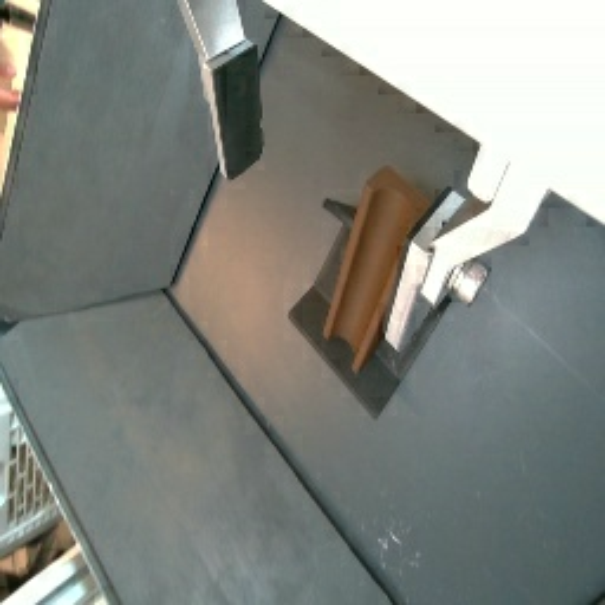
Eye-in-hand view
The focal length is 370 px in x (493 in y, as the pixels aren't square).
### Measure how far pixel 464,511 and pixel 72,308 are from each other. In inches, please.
20.2

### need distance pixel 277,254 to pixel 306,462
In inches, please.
7.3

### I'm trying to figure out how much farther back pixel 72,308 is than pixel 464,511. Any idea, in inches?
5.8

